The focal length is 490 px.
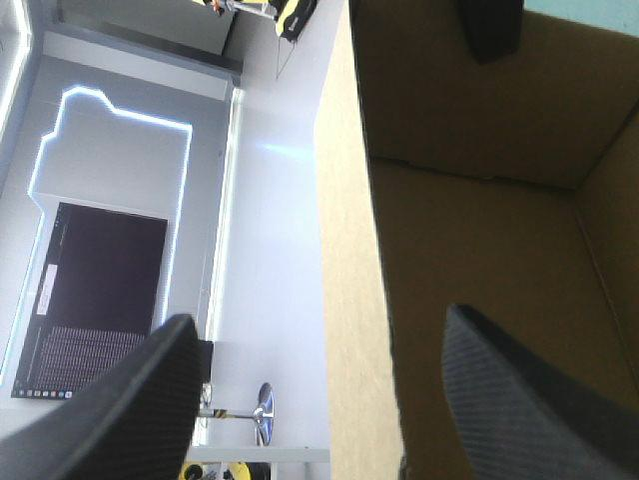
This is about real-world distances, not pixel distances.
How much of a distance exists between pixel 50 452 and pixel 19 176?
7.929 ft

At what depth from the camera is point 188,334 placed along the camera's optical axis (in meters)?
0.11

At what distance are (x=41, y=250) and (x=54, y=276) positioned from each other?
0.402ft

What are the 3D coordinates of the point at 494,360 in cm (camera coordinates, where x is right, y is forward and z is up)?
(3.3, 9.1, -2.7)

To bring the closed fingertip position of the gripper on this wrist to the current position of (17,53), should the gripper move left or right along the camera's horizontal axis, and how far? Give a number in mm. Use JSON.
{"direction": "left", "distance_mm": 1161}

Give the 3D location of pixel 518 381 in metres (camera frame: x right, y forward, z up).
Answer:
(0.034, 0.083, -0.028)

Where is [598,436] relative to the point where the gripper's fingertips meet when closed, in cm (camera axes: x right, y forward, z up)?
(3.6, -5.4, 0.2)

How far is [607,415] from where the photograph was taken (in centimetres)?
7.4

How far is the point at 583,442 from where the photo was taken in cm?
6.5

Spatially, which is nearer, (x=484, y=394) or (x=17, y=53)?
(x=484, y=394)

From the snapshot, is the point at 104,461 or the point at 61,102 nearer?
the point at 104,461

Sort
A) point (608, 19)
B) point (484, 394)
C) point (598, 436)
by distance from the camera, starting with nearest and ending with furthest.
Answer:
point (598, 436)
point (484, 394)
point (608, 19)

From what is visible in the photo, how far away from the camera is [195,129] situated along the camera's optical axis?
240.1 centimetres

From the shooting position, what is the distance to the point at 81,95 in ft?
7.46

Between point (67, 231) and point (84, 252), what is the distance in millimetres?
115

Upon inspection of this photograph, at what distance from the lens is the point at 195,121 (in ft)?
7.90

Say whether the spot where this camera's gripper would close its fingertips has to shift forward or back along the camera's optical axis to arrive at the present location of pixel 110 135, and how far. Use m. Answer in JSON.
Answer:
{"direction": "forward", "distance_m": 2.157}

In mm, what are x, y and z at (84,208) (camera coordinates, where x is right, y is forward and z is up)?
(-1018, 2192, 30)

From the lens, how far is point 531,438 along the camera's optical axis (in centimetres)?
7.6

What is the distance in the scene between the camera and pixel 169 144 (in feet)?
7.72

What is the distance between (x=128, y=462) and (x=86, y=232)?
2.31 metres

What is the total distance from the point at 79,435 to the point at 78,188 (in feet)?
7.74

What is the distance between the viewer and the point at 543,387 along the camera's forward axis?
0.266 feet

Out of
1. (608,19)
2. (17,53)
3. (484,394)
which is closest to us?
(484,394)

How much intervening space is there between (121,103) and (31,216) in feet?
2.10

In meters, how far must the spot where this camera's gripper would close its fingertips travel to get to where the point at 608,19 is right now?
0.36

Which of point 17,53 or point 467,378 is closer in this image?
point 467,378
